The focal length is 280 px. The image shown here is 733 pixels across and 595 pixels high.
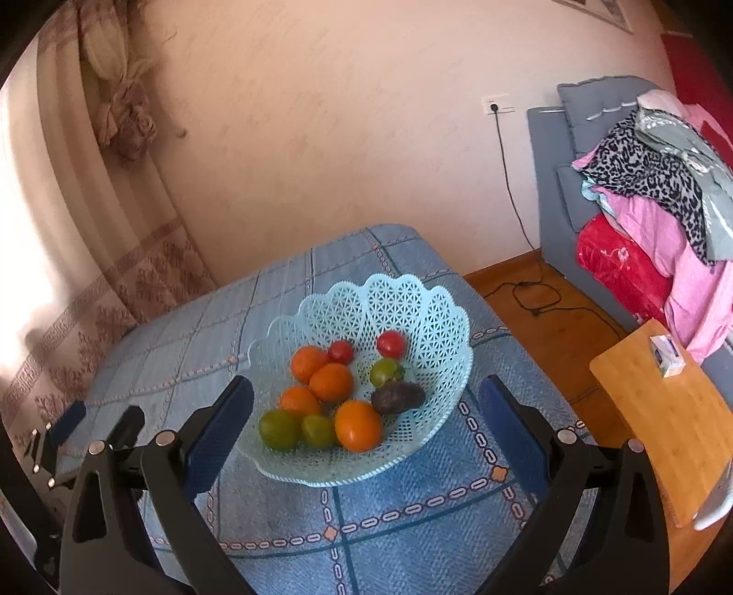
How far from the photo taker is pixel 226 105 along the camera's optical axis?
843 mm

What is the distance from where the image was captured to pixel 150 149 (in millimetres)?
847

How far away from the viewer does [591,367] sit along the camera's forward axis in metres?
0.564

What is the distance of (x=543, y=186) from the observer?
1.147 m

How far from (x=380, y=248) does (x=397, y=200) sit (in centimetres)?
80.9

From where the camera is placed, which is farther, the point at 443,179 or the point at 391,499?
the point at 443,179

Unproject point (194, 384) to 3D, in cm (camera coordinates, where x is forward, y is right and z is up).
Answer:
(34.1, -24.3, -12.1)

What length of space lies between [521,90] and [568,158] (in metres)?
0.402

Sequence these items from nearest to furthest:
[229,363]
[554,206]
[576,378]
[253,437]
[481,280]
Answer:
[253,437], [229,363], [576,378], [554,206], [481,280]

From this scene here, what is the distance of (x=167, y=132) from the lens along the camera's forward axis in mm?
835

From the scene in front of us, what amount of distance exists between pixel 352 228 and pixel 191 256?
0.757 m

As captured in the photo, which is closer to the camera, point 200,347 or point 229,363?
point 229,363

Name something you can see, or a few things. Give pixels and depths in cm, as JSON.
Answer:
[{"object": "basket", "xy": [422, 293], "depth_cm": 26.3}, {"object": "wooden floor", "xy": [541, 330], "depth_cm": 107.9}, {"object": "plain beige wall", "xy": [330, 137], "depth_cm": 100.0}, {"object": "grey sofa", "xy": [550, 183], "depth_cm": 108.2}]

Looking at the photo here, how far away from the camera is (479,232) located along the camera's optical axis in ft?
4.311

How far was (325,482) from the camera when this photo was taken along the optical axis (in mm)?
135

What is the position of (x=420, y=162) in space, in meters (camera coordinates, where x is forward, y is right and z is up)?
(1.102, 0.244, 0.599)

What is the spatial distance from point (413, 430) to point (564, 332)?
1.188m

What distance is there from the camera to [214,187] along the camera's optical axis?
1.019 metres
